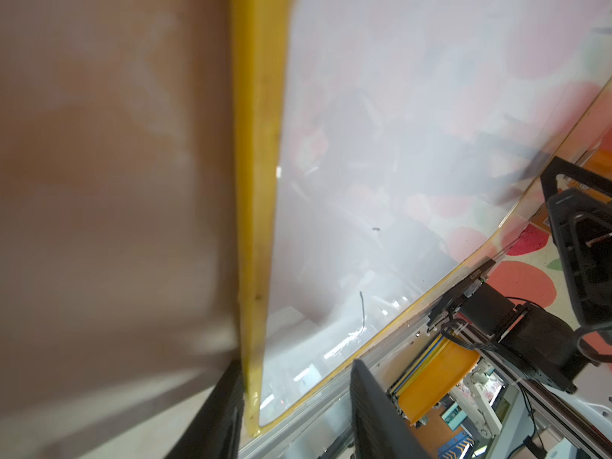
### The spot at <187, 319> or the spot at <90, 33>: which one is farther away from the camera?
the spot at <187, 319>

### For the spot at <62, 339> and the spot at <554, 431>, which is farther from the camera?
the spot at <554, 431>

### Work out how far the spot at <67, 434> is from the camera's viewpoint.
0.063 m

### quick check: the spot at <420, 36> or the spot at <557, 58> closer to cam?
the spot at <420, 36>

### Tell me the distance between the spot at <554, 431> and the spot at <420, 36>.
0.918 m

